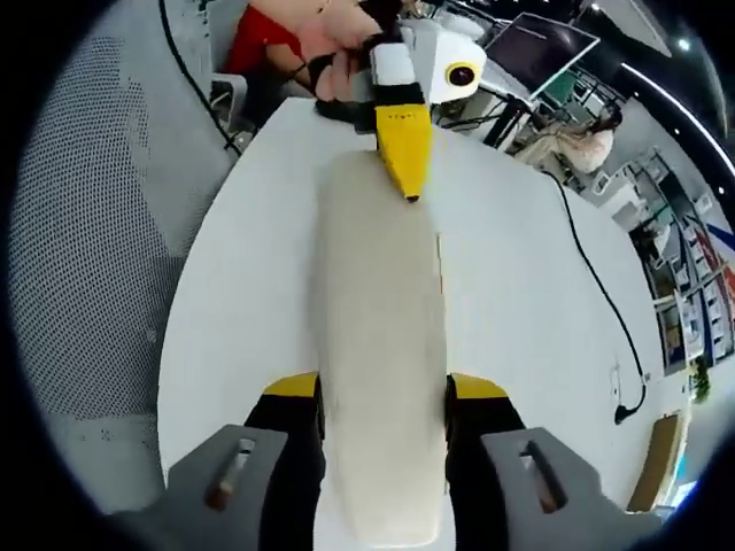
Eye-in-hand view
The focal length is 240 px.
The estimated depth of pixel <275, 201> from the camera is 22.0 cm.
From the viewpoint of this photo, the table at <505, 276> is 25.1 cm away.
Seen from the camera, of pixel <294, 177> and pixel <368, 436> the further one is pixel <294, 177>.
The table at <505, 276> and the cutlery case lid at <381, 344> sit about 21.2 cm from each other.
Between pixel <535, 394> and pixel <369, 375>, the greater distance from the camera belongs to pixel <535, 394>.
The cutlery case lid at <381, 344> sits 9.6 cm from the camera.
